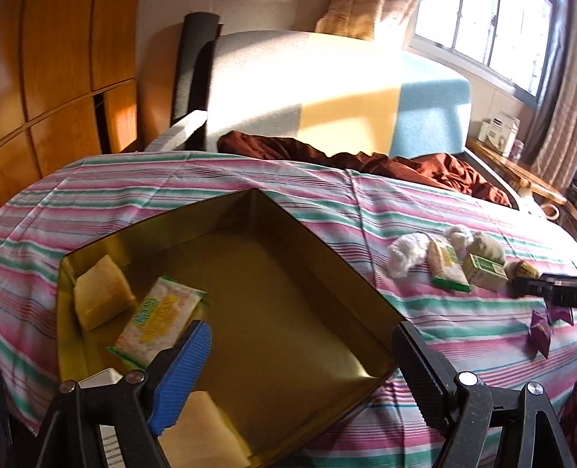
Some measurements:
**What's the depth of the point @ (102, 291) in this frame?**
215 mm

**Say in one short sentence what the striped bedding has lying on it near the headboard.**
A crumpled reddish-brown cloth is lying on the striped bedding near the headboard.

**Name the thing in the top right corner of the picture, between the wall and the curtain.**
A window

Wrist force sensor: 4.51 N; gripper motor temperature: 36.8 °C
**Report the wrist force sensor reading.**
The wrist force sensor reads 4.51 N.

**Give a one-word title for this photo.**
Bedroom

**Need the closer of the green-and-yellow packet @ (160, 318) and the gold tin box @ (284, 276) to the camera.**
the green-and-yellow packet

